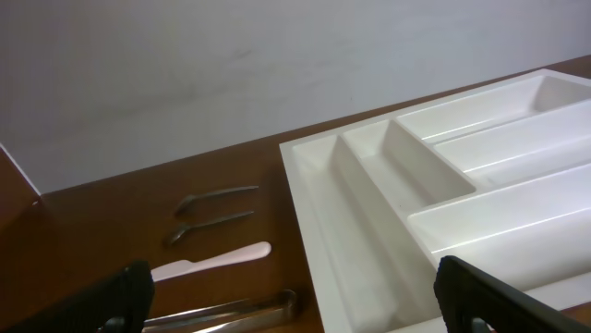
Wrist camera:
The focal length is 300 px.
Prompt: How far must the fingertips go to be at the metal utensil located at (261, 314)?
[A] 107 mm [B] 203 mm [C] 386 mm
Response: [B]

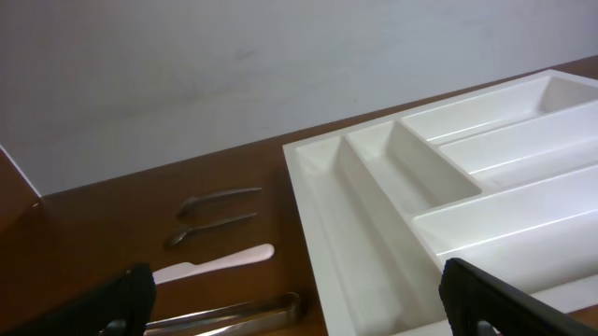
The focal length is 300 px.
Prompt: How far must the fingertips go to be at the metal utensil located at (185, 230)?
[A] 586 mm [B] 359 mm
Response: [B]

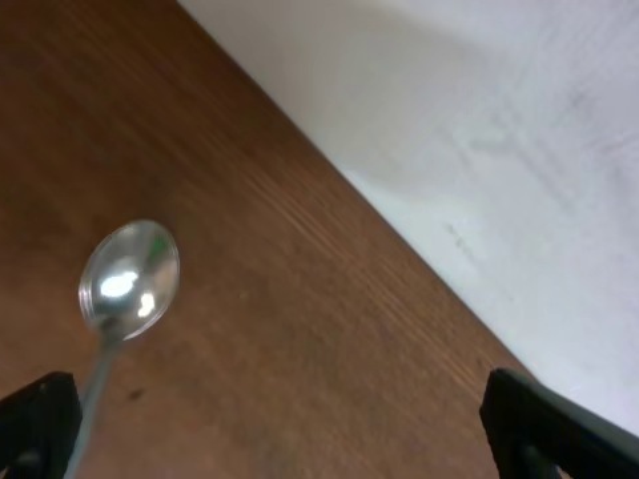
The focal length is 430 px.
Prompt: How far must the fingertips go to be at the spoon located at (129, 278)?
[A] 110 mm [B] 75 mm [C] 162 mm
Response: [B]

